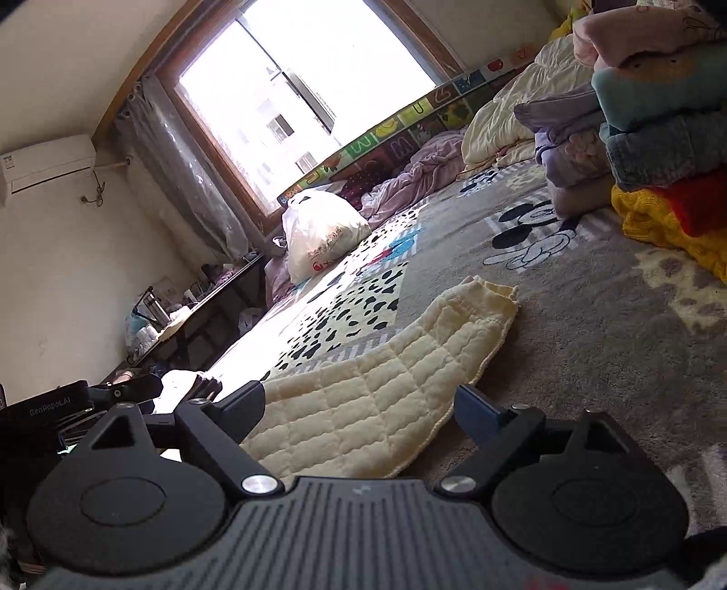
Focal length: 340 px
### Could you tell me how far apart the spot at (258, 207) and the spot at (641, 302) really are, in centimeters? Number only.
211.8

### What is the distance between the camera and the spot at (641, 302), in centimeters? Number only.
19.4

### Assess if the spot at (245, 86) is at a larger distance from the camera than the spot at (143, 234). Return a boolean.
false

